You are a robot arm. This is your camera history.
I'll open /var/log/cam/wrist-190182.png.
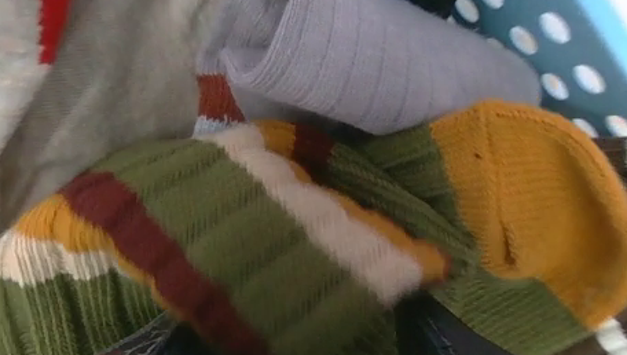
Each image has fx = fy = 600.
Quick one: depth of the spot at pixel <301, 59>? Around 11.2 cm
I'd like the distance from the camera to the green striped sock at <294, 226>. Around 10.9 cm
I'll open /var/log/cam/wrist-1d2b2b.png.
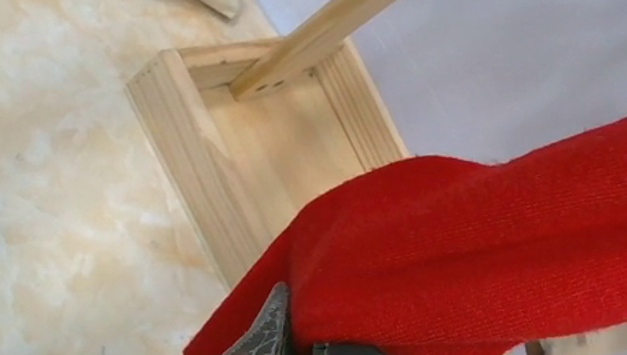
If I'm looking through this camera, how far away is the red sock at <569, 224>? Around 10.4 cm
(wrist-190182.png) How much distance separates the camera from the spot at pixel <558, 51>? Around 14.3 cm
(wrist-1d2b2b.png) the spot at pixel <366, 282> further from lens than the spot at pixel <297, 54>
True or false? False
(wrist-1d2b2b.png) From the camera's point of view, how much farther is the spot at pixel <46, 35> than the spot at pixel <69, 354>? Around 7.4 cm
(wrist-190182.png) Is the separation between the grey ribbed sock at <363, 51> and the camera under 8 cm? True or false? False
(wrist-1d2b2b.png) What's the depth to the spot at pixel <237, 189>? Around 41.3 cm
